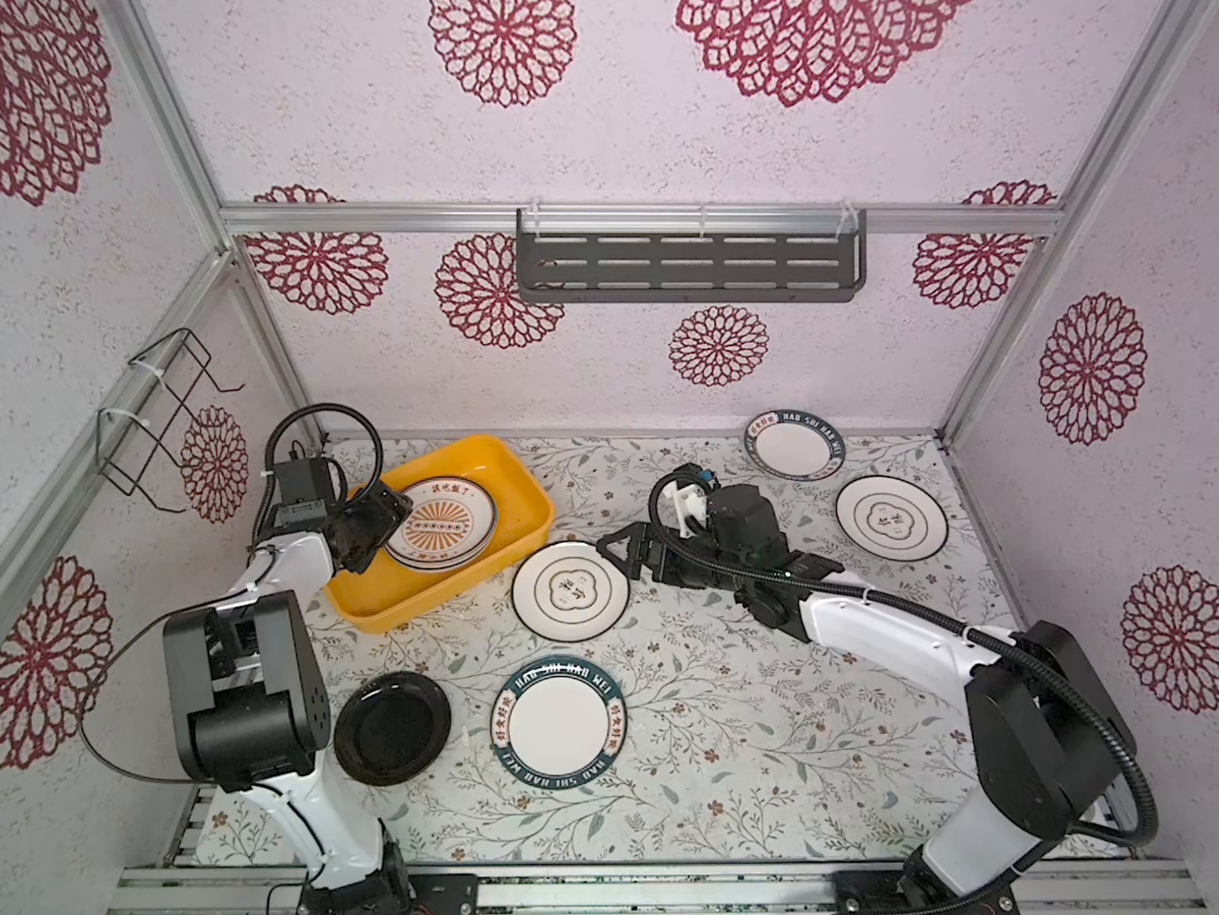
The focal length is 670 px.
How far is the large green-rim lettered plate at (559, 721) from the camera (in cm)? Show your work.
True size: about 18.1 cm
Edge pixels: (511, 673), (607, 769)
Apparent size = sqrt((607 - 511)^2 + (769 - 673)^2) = 136 px
Distance = focal length * true size / apparent size = 670 * 18.1 / 136 = 89.2 cm
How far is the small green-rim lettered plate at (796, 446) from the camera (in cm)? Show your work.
True size: about 19.4 cm
Edge pixels: (742, 446), (850, 446)
Apparent size = 850 - 742 = 108 px
Distance = focal length * true size / apparent size = 670 * 19.4 / 108 = 120.4 cm
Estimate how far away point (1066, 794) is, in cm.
45.5
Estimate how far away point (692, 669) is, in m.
0.95
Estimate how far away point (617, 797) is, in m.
0.84
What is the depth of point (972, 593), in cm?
103.3
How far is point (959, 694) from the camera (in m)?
0.50
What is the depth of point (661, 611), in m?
1.01
